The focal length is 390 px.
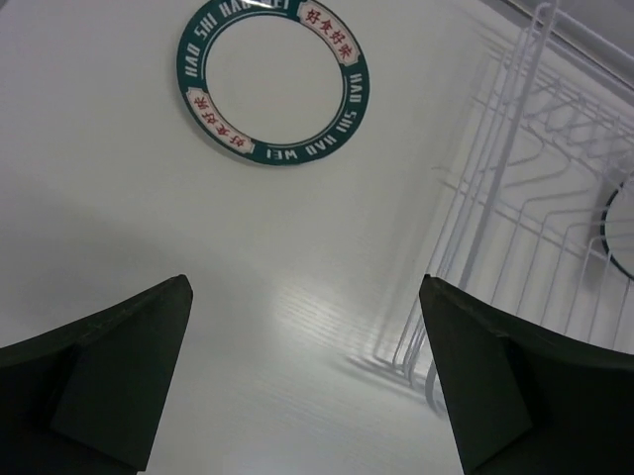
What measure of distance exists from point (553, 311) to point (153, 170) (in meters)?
0.421

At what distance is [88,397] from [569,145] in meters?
0.519

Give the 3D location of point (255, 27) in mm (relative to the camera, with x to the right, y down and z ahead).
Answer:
(-63, -203, 371)

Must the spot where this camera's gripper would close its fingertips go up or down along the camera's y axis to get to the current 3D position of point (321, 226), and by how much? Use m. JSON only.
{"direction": "up", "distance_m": 0.030}

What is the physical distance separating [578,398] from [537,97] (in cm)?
48.3

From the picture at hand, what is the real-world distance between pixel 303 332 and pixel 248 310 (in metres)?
0.053

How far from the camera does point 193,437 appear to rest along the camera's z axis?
1.017 ft

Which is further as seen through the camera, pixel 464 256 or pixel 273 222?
pixel 464 256

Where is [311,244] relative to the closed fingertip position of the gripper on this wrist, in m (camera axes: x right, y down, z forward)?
(-0.002, -0.012, 0.207)

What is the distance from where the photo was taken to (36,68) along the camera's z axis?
321 mm

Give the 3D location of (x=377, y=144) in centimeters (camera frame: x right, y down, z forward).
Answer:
(5.7, -9.3, 38.7)

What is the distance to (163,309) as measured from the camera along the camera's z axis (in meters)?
0.126

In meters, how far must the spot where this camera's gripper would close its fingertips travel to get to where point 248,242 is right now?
0.202

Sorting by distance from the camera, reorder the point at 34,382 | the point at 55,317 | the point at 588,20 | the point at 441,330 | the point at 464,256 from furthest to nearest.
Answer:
the point at 588,20 → the point at 464,256 → the point at 55,317 → the point at 441,330 → the point at 34,382

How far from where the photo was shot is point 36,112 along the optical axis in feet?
1.036

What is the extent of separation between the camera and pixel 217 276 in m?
0.332

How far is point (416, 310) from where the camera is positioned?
371mm

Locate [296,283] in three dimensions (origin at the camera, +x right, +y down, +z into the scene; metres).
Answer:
(-0.021, 0.041, 0.348)

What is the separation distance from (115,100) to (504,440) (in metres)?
0.368

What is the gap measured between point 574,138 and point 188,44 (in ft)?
1.427

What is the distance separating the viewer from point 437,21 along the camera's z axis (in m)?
0.430

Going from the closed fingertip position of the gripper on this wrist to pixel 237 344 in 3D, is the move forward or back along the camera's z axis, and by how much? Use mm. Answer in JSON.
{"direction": "forward", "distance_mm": 179}

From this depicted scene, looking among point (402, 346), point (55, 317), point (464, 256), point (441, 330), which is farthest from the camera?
point (464, 256)

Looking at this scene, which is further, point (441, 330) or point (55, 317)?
point (55, 317)

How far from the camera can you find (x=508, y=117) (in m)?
0.435

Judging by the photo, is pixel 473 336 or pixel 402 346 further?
pixel 402 346

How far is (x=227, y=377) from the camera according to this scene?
1.057 ft
